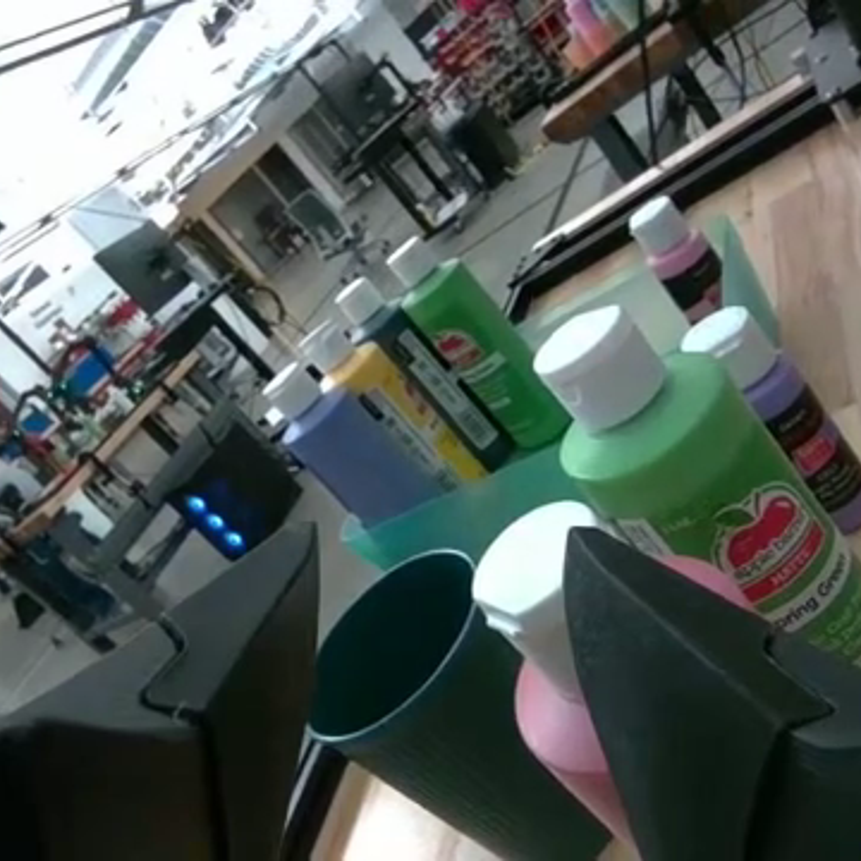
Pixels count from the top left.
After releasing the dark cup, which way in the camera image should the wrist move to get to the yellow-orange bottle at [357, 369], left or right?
Left.

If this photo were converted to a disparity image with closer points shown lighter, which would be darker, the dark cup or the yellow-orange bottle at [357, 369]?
The yellow-orange bottle.

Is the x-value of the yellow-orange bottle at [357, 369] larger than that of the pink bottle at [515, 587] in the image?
No.

